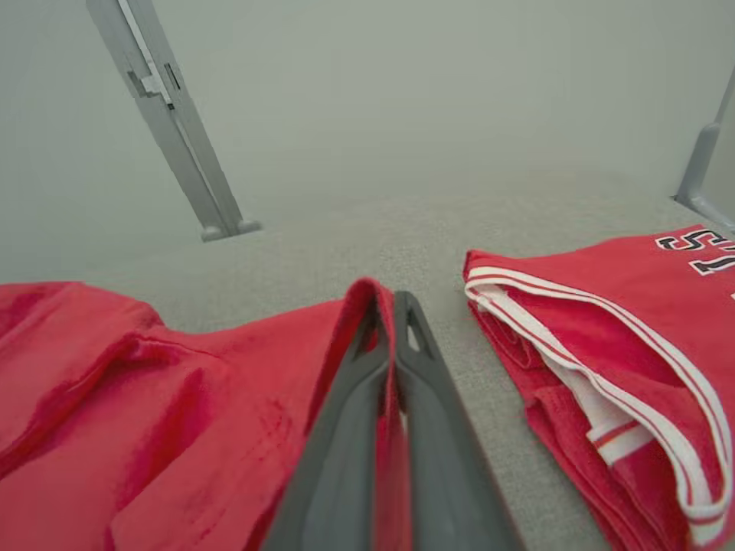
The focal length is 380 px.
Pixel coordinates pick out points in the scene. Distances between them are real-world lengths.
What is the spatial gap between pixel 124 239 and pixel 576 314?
0.737 metres

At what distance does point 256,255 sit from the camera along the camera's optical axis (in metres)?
0.361

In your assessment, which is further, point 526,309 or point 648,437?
point 526,309

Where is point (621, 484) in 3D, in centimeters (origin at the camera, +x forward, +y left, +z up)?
(16.1, -11.3, -9.3)

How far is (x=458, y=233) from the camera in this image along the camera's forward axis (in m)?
0.337

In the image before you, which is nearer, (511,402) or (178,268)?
(511,402)

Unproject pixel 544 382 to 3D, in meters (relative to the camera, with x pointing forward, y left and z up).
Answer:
(0.204, -0.097, -0.059)

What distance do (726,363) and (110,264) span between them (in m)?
0.848

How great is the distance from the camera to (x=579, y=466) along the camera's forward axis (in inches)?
6.66

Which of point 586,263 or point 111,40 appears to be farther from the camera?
point 111,40

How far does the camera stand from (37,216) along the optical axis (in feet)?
2.078

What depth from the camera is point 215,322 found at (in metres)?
0.291

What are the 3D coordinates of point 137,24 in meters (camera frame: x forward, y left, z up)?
(0.501, 0.310, 0.338)

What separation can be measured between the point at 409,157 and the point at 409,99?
9.9cm

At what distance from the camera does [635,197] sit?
355 millimetres

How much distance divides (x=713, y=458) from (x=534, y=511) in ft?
0.250

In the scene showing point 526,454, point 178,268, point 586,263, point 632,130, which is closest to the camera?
point 526,454

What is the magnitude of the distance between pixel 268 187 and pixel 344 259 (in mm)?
400

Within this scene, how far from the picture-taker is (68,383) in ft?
0.652

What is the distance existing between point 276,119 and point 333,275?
1.311 feet

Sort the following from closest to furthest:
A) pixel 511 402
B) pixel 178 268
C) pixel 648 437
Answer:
pixel 648 437 → pixel 511 402 → pixel 178 268

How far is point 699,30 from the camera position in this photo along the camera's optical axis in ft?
1.999

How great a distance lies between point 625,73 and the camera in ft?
2.100
